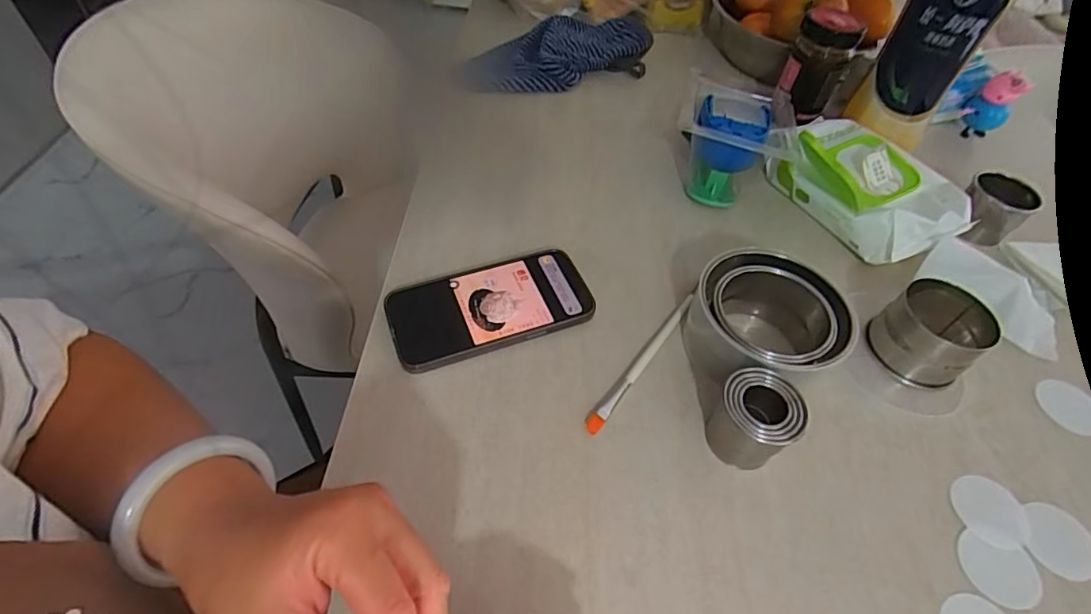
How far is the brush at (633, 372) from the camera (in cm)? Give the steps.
Opposite edges: (692, 292), (588, 433)
Physical span across the view ≈ 13.6 cm
Span in pixels = √((692 − 588)² + (433 − 292)²) = 175 px
Focal length ≈ 540 px
Depth = focal length × physical span / span in pixels = 540 × 13.6 / 175 = 42.0 cm
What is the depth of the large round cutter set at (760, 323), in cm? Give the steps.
Opposite edges: (681, 327), (859, 327)
Physical span across the view ≈ 13.7 cm
Span in pixels = 859 − 681 = 178 px
Depth = focal length × physical span / span in pixels = 540 × 13.7 / 178 = 41.6 cm
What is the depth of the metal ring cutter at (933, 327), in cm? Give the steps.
Opposite edges: (891, 373), (975, 296)
Physical span across the view ≈ 9.2 cm
Span in pixels = √((975 − 891)² + (373 − 296)²) = 114 px
Depth = focal length × physical span / span in pixels = 540 × 9.2 / 114 = 43.6 cm
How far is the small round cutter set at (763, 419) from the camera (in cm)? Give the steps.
Opposite edges: (704, 422), (808, 422)
Physical span across the view ≈ 7.1 cm
Span in pixels = 808 − 704 = 104 px
Depth = focal length × physical span / span in pixels = 540 × 7.1 / 104 = 36.9 cm
